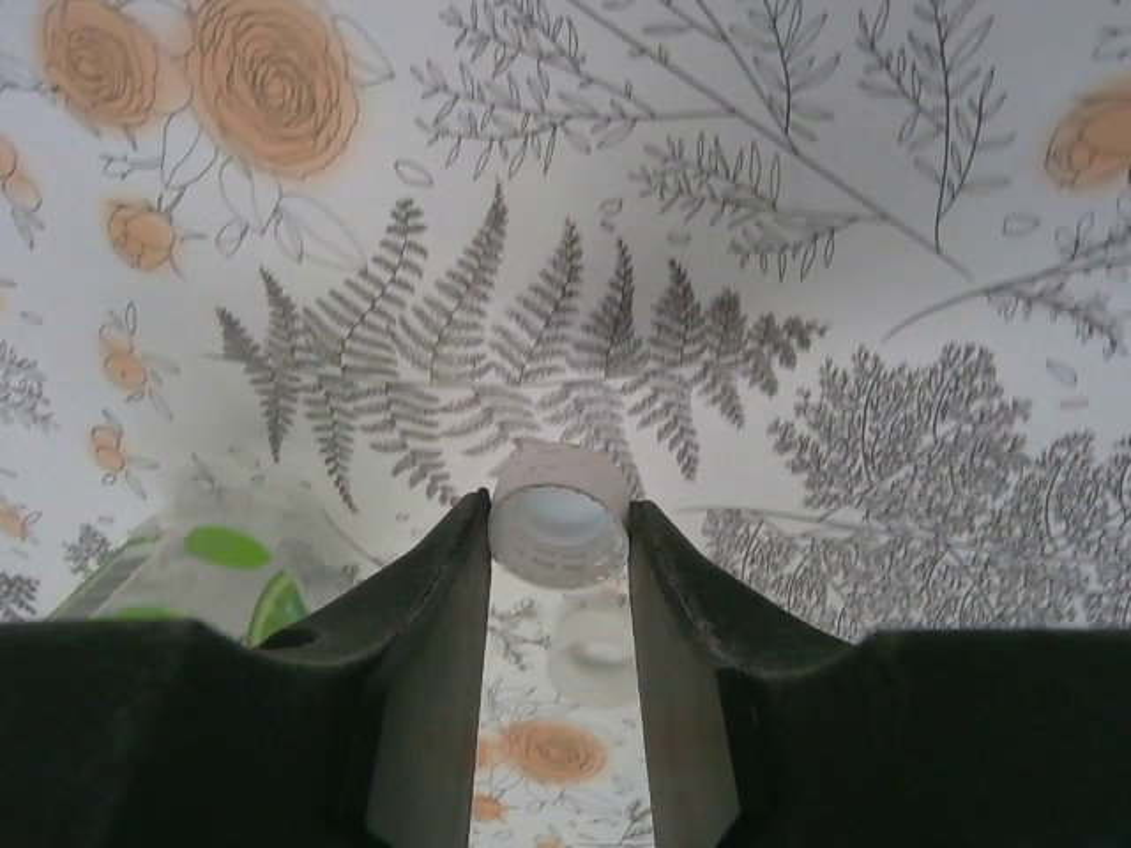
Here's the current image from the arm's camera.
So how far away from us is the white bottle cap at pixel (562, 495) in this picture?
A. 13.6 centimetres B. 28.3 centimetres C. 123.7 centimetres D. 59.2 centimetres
A
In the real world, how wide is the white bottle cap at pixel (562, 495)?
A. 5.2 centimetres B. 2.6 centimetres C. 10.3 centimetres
B
